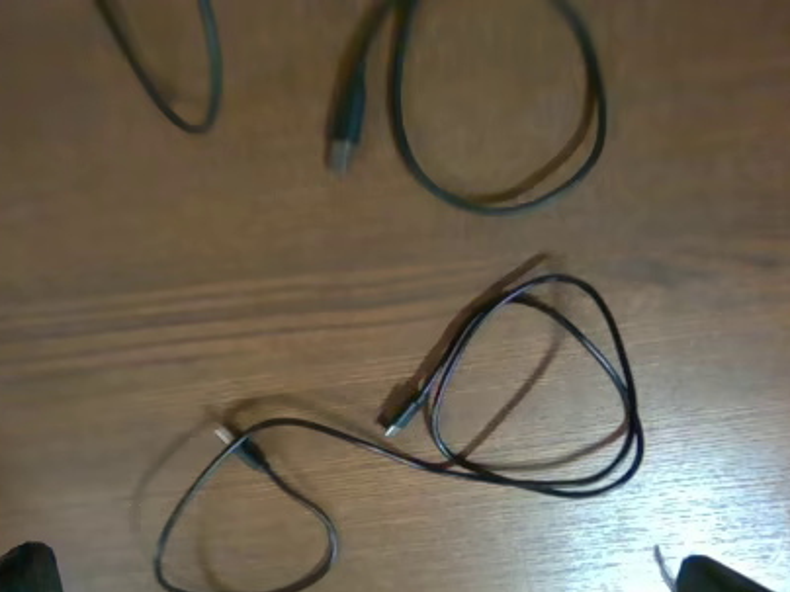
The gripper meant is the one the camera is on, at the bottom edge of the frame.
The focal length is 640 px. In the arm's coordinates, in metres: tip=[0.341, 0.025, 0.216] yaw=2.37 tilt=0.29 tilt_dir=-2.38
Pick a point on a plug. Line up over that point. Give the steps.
Plug: pixel (249, 452)
Where the gripper would land: (368, 357)
Error right in the picture ≈ -0.060 m
Error up in the picture ≈ -0.049 m
Picture right, in the arm's axes = (cos(yaw), sin(yaw)) = (cos(2.37), sin(2.37)) = (-0.717, 0.697)
Picture up, in the arm's axes = (-sin(yaw), cos(yaw)) = (-0.697, -0.717)
Move = error right · picture right + error up · picture up = -0.060 · (-0.717, 0.697) + (-0.049) · (-0.697, -0.717) = (0.077, -0.007) m
Target = tip + move = (0.341, 0.025) + (0.077, -0.007) = (0.418, 0.018) m
Distance to move = √(0.077² + (-0.007)²) = 0.077 m
Lined up to begin with (within 0.02 m)? 0.077 ≥ 0.02, so no
